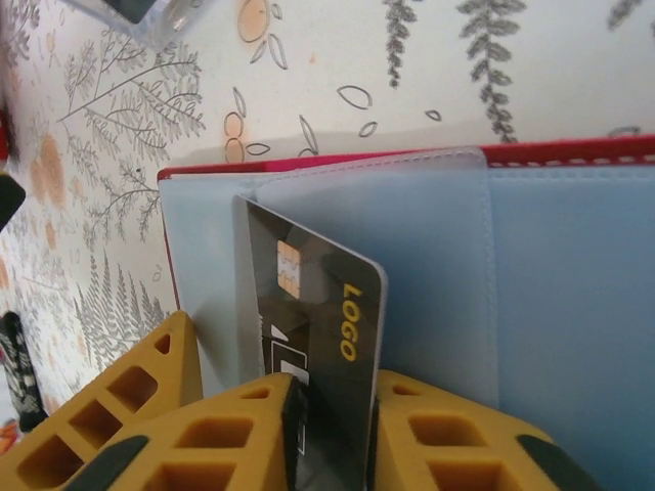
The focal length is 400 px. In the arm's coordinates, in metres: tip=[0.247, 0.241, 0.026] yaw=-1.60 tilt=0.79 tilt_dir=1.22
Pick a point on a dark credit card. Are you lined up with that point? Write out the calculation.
Dark credit card: at (321, 294)
Going straight down, the gripper lands at: (331, 391)
Offset right in the image: about 0.003 m
Offset up in the image: about 0.027 m
Image right, in the arm's axes = (cos(yaw), sin(yaw)) = (cos(-1.60), sin(-1.60)) = (-0.029, -1.000)
Image up, in the arm's axes = (-sin(yaw), cos(yaw)) = (1.000, -0.029)
Move = offset right * image right + offset up * image up = 0.003 * (-0.029, -1.000) + 0.027 * (1.000, -0.029) = (0.027, -0.004) m
New position = tip + move = (0.247, 0.241) + (0.027, -0.004) = (0.274, 0.237) m
Distance to move = sqrt(0.027^2 + (-0.004)^2) = 0.027 m
Lined up (within 0.02 m)? 0.027 >= 0.02, so no
